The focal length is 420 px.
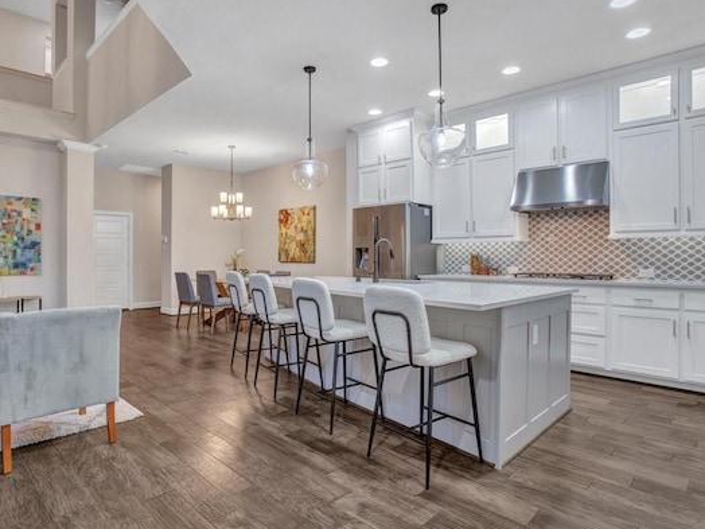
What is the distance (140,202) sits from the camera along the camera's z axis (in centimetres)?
882

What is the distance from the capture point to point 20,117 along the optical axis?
5.65 m

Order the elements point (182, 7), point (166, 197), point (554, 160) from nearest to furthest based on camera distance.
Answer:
point (182, 7) → point (554, 160) → point (166, 197)

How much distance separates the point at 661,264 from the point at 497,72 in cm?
243

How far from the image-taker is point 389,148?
542 cm

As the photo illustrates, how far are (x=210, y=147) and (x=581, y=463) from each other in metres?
6.30

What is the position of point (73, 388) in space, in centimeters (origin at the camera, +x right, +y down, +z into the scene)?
(-165, 73, 240)

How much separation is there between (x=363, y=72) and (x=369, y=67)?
92mm

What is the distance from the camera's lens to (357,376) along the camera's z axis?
3.25 m

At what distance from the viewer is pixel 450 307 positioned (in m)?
2.35

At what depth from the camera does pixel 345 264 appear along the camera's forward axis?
22.6 feet

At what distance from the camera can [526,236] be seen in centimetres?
504

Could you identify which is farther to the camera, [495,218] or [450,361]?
[495,218]

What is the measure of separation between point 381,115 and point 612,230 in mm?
2824

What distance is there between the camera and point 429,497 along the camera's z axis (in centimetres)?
206

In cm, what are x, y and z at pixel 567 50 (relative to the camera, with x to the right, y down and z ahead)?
(183, -183, 376)

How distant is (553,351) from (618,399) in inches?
44.5

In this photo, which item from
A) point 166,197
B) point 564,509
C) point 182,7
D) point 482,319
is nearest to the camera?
point 564,509

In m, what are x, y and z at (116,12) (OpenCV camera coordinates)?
(-4.74, -5.05, 8.14)

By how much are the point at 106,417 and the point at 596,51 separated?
15.7 ft

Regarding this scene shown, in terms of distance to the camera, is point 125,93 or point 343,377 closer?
point 343,377

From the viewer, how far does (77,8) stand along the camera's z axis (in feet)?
20.4
